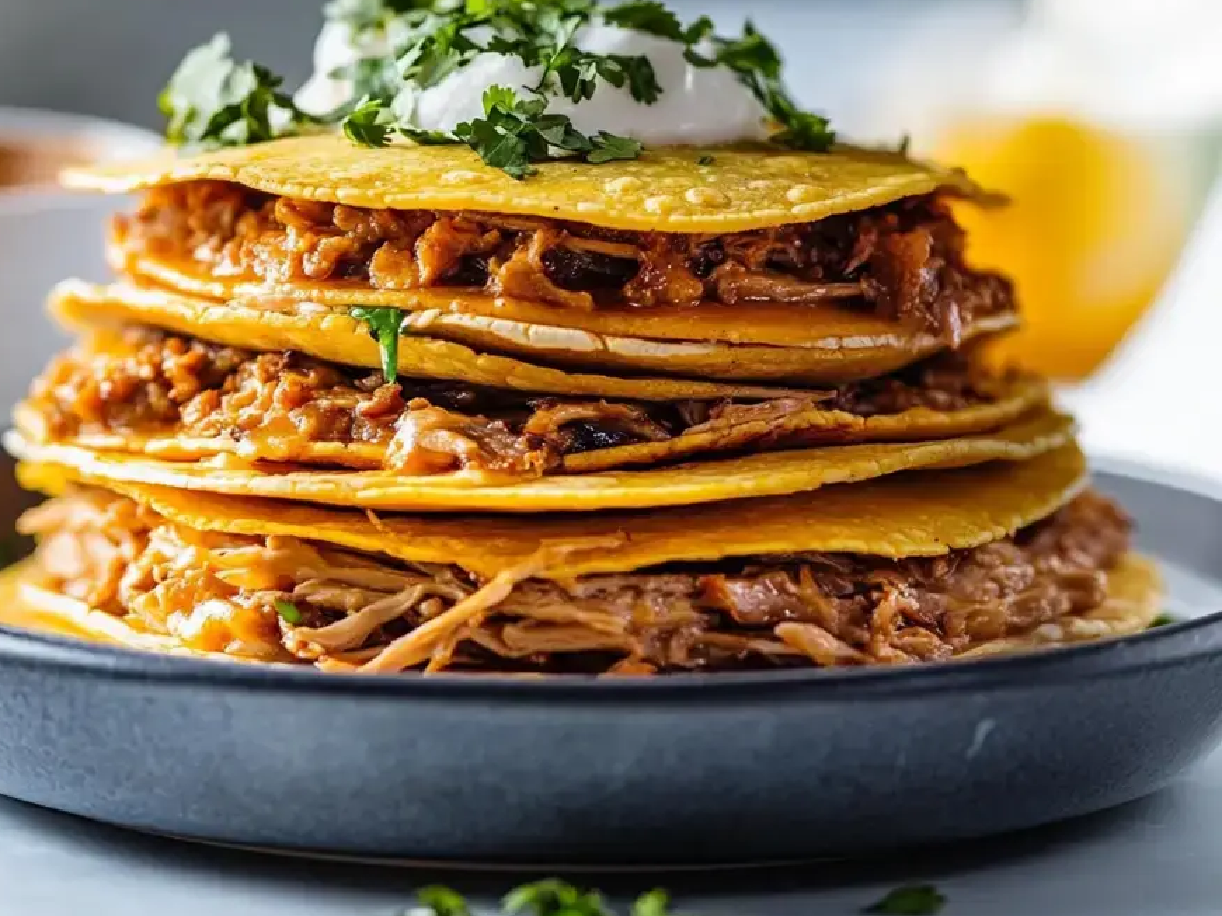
**Tell me how far it is between the golden tortilla top layer @ (660, 529) and the chopped cilantro garnish @ (532, 136).**
53 millimetres

**Range to the crispy tortilla layer @ (563, 619)?**
469 millimetres

**Let me check the distance from the crispy tortilla layer @ (563, 619) to the yellow corn tortilla @ (90, 623).**
71 millimetres

**What's the camera depth reading for the chopped cilantro garnish @ (532, 136)?**
487 millimetres

**Give the 3D distance separating the stacked tortilla @ (549, 418) and the surface at (1118, 741).**
80 millimetres

**Estimate the camera's range to the yellow corn tortilla @ (90, 623).**
503 millimetres

